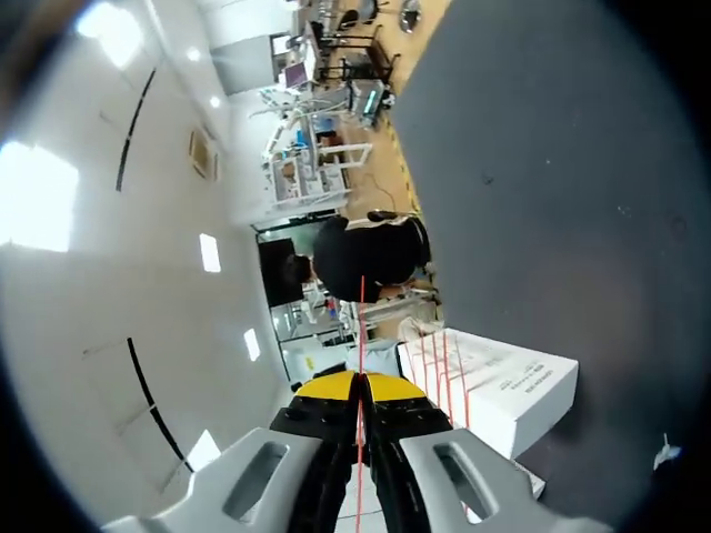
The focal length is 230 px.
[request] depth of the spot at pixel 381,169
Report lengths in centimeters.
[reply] About 261.3 centimeters
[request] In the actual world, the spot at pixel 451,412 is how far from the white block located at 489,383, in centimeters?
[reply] About 7.1 centimeters
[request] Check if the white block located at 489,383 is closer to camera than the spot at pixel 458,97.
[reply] Yes
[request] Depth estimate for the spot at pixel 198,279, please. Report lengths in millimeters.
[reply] About 2664 millimeters
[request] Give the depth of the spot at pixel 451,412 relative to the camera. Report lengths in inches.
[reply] About 9.0 inches
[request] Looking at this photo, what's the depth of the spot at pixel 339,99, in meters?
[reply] About 2.038 meters
